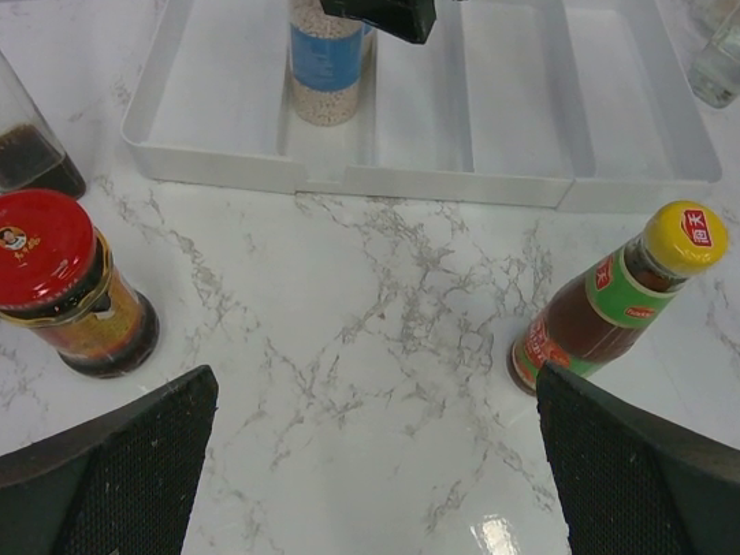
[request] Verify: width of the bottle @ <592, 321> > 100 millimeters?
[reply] no
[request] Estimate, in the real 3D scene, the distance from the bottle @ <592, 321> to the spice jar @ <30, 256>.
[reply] Around 288 millimeters.
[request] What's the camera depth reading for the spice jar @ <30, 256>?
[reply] 257 millimeters from the camera.
